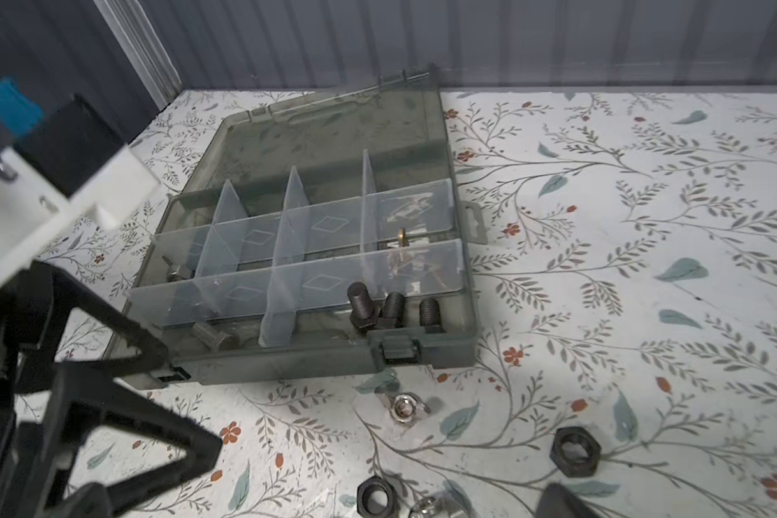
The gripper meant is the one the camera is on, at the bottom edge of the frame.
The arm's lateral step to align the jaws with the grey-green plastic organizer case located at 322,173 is 0.7cm left.
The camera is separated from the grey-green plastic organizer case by 42.5cm.
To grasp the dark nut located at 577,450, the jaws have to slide right.
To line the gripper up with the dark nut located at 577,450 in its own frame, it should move 14.8cm right and 11.9cm down.
